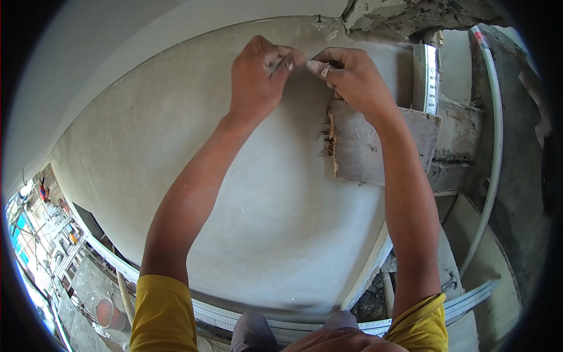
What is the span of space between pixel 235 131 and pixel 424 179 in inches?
10.05

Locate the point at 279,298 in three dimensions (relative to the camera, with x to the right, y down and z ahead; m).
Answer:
(-0.012, 0.567, 0.700)

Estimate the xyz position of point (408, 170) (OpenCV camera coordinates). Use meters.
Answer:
(0.154, -0.007, 0.181)

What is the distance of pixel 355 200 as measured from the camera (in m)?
0.357

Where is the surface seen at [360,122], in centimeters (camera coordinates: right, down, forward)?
(12.6, -8.6, 25.9)

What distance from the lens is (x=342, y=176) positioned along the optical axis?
320 mm

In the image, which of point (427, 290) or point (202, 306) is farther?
point (202, 306)

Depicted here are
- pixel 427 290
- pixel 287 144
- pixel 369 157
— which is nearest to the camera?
pixel 427 290

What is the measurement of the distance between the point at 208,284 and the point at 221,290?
0.248 ft

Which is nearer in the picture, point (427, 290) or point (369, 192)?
point (427, 290)

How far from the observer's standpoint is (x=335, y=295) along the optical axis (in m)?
0.635

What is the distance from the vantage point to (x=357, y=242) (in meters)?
0.425

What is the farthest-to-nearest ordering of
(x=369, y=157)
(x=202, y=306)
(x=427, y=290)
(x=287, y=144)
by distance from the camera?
(x=202, y=306) → (x=287, y=144) → (x=369, y=157) → (x=427, y=290)

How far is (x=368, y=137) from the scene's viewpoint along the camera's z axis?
0.266 m

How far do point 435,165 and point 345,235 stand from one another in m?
1.193

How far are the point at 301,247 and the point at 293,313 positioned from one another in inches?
27.65

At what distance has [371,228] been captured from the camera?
0.400 m

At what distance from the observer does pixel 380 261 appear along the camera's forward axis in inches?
16.06

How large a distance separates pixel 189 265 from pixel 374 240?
73.1 cm

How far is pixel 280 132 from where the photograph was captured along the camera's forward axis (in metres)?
0.312

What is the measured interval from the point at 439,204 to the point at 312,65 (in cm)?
176.4

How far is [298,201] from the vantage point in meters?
0.380

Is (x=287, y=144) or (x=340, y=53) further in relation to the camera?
(x=287, y=144)
